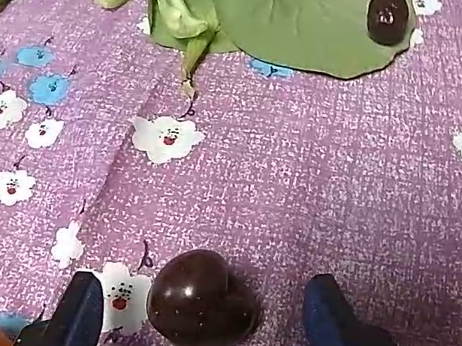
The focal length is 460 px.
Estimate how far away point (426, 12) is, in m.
0.196
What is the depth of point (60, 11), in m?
0.253
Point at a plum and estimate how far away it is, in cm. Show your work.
Pixel: (203, 302)
Edge pixels: (169, 342), (235, 271)
Size in the image = √((235 − 169)² + (342 − 271)²) = 97 px
Physical size ≈ 2.5 cm
Distance = focal length × physical size ÷ size in the image = 460 × 2.5 ÷ 97 = 11.9 cm
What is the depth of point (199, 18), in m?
0.195
